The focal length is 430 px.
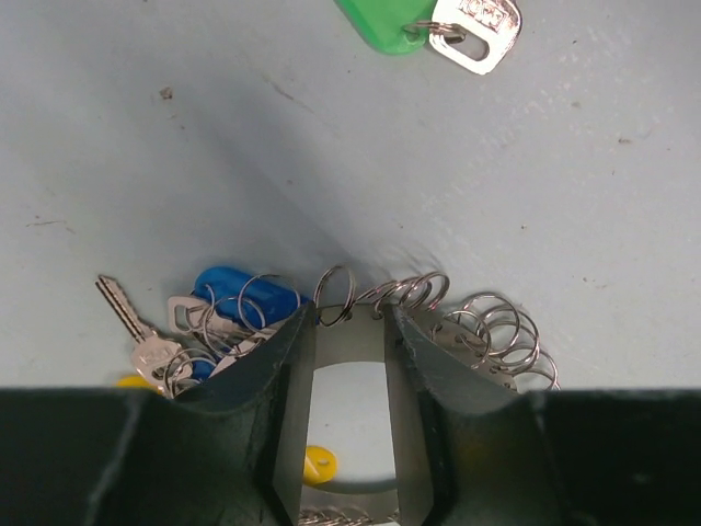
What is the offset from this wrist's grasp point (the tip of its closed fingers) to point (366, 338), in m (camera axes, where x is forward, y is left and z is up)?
(0.017, -0.007, -0.010)

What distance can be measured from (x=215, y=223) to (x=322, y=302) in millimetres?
49

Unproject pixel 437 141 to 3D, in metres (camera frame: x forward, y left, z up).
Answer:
(0.137, -0.027, 0.040)

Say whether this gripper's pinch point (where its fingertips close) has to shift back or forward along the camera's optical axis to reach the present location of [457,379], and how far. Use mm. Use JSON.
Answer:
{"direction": "back", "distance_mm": 63}

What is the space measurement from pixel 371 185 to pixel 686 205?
106 millimetres

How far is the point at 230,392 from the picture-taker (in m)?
0.08

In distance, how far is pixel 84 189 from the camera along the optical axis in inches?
5.88

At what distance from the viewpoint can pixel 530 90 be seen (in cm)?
12.9

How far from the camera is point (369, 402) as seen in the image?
18.8 centimetres

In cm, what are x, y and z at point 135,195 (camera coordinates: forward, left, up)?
(15.0, 7.7, 2.5)

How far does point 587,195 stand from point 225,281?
13.2 cm

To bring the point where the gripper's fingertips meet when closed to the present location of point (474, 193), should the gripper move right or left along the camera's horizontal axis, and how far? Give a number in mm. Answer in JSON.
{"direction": "right", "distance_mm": 43}

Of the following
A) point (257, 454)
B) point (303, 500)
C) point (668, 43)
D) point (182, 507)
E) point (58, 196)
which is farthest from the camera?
point (303, 500)

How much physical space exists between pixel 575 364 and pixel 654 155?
0.09 metres

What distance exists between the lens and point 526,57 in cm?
12.5

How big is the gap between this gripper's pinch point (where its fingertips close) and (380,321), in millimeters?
19

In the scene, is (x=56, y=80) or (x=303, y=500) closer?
(x=56, y=80)

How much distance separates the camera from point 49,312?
0.572 feet

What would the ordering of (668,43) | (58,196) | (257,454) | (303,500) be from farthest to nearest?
(303,500), (58,196), (668,43), (257,454)

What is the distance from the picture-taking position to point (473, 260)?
15.5 centimetres

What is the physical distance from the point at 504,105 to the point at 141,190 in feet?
0.41

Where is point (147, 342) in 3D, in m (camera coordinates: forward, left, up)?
(0.177, 0.086, -0.032)

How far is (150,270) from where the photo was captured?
0.535ft

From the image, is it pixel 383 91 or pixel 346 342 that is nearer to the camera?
pixel 383 91

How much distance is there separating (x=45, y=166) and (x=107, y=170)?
22 millimetres

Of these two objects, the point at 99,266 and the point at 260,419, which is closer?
the point at 260,419

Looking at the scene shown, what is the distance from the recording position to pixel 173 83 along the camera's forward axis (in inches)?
5.22
